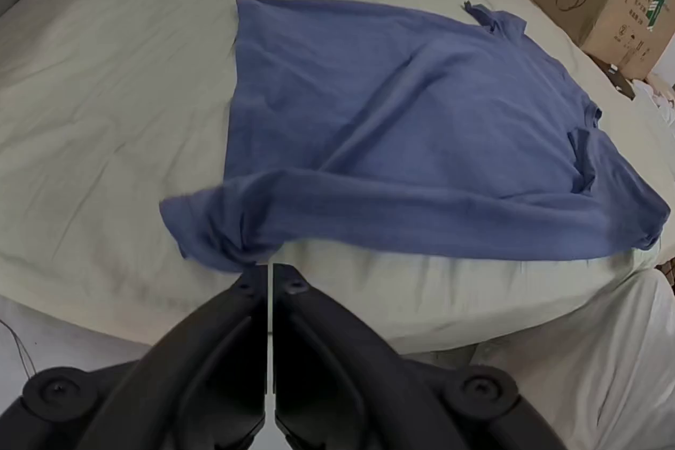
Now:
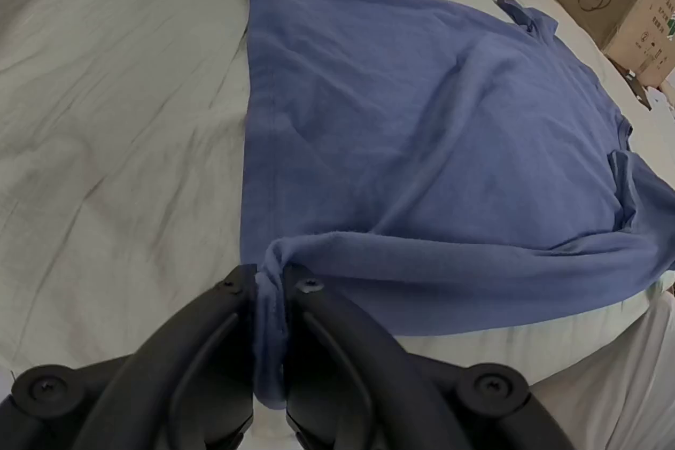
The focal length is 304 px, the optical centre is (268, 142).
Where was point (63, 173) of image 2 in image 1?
[96, 139]
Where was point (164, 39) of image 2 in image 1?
[173, 47]
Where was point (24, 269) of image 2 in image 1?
[62, 204]
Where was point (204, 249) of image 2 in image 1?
[199, 182]
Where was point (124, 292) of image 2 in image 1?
[140, 213]
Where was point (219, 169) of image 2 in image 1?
[212, 132]
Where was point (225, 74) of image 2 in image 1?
[219, 70]
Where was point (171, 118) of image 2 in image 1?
[178, 100]
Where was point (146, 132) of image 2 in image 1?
[160, 110]
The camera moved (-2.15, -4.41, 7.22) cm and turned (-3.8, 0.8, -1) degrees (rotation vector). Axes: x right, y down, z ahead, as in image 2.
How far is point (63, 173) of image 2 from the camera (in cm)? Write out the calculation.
In image 1: (96, 139)
Lens distortion: too large to triangulate
Depth ≈ 17.8 cm
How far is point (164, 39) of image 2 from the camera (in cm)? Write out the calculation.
In image 1: (173, 47)
Lens distortion: too large to triangulate
Depth ≈ 26.3 cm
